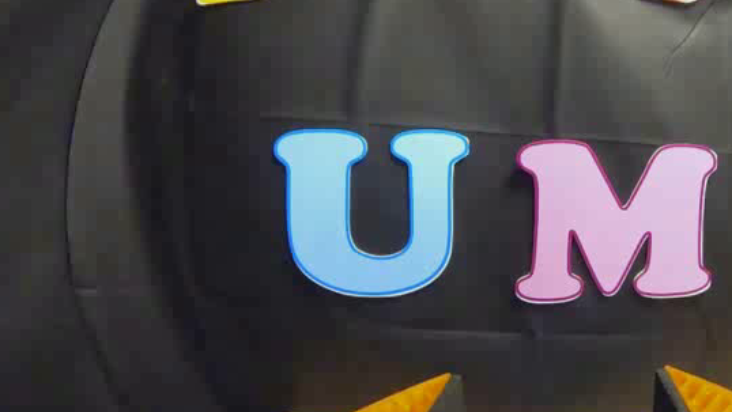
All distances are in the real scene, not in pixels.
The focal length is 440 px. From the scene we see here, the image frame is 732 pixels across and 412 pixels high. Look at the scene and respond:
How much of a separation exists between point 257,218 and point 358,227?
0.663ft

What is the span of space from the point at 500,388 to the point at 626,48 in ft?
2.50

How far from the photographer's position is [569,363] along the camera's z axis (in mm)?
660

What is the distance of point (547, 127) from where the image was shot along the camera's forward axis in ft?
2.27

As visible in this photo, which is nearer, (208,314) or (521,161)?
(521,161)

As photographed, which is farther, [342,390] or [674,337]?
[342,390]

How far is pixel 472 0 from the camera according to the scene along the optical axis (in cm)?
73.3

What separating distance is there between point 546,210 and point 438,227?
18.7 cm

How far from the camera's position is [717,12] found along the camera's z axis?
58.2 cm

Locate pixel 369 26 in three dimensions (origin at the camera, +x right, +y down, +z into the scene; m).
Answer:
(-0.019, -0.377, 0.770)

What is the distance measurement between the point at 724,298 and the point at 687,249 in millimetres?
141

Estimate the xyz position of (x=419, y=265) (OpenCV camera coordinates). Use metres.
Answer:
(0.089, 0.116, 0.739)

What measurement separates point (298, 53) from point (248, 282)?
0.49 metres

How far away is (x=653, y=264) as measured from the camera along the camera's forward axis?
23.96 inches

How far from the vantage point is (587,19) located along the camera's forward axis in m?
0.67

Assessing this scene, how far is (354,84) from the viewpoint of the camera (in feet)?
2.53

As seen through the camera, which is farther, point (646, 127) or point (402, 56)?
point (402, 56)

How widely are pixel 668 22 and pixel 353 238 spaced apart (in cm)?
76.7

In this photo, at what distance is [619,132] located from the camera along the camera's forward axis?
64.5 centimetres

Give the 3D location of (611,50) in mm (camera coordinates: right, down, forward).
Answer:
(427, -331, 654)

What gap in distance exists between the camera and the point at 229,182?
831mm
